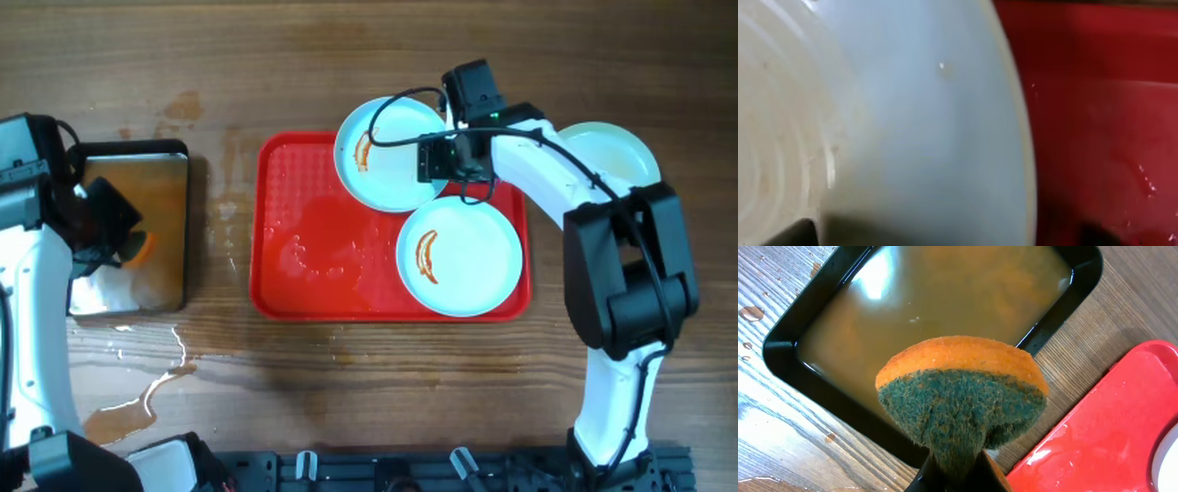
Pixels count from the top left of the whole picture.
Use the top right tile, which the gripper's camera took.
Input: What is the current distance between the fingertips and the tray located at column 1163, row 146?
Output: 5.8 centimetres
